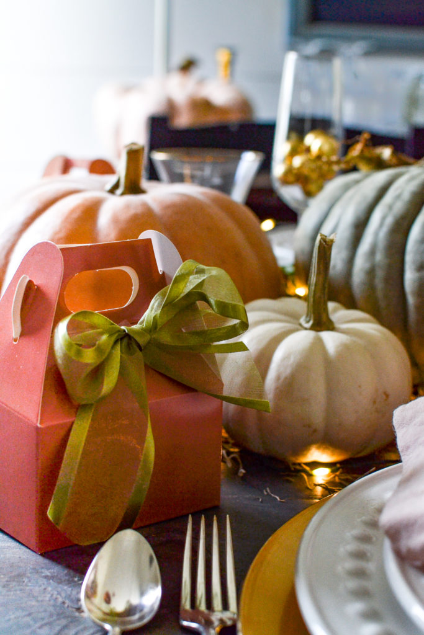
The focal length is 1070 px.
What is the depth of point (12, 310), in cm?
63.0
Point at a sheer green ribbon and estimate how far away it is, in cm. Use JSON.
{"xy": [166, 351], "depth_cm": 65.2}
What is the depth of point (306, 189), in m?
1.053
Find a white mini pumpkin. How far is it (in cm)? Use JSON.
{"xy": [321, 377], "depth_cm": 71.1}
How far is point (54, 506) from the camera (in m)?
0.605
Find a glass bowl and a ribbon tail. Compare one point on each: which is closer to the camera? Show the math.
Glass bowl: pixel (210, 168), depth ≈ 102.3 cm
Ribbon tail: pixel (148, 452), depth ≈ 62.8 cm
Depths: 62.8 < 102.3
Closer: ribbon tail
